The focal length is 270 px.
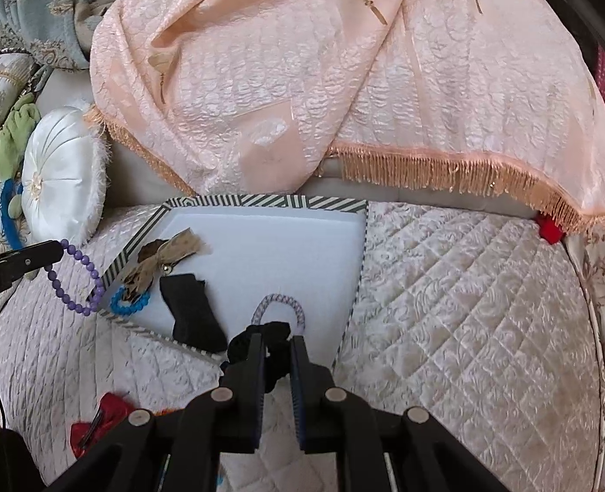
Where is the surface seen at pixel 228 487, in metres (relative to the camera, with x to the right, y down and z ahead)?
(-0.052, 0.187, 0.138)

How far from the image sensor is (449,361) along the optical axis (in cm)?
19.7

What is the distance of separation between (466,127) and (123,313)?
498mm

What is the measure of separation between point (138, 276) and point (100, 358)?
0.120 m

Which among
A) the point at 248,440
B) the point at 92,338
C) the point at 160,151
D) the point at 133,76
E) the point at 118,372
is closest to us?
the point at 248,440

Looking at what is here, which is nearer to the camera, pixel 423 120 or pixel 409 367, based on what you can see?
pixel 409 367

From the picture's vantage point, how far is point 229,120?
14.26 inches

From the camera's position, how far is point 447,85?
0.246 m

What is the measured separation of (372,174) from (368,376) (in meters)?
0.250

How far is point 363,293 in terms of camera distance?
26.9 cm

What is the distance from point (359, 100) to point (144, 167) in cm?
45.9

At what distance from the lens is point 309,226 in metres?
0.352

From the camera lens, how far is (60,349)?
0.252 m

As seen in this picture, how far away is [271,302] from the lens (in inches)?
10.65

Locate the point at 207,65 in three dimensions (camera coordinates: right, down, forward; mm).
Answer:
(-144, -302, 345)

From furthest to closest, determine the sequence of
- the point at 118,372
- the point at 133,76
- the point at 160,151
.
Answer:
the point at 160,151 → the point at 133,76 → the point at 118,372

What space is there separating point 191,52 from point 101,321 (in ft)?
1.528

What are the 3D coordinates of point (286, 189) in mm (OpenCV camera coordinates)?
(-22, -83, 388)

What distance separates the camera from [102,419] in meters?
0.162

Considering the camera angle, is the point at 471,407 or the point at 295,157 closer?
the point at 471,407

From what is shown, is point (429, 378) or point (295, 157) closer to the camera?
point (429, 378)

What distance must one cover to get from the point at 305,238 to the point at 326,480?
267 mm

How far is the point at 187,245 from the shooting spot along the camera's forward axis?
334mm
